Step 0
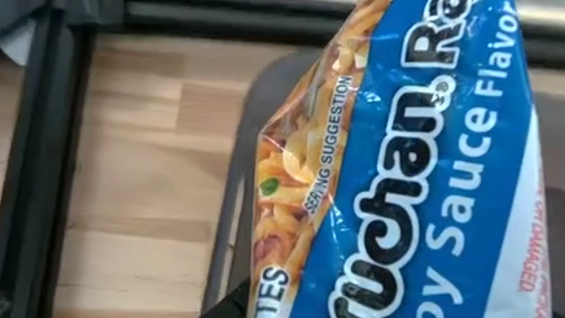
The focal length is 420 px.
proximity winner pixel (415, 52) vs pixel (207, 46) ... Pixel (415, 52).
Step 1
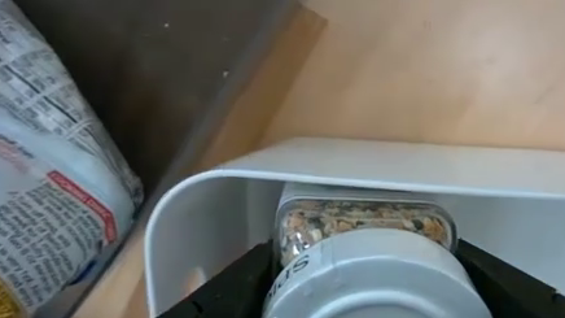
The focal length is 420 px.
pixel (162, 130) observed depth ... 18.8cm.
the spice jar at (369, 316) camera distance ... 6.9cm.
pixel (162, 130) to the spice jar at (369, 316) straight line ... 14.1cm.
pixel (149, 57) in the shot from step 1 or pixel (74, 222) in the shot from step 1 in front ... Pixel (74, 222) in the shot from step 1.
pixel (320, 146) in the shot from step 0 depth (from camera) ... 7.3cm.
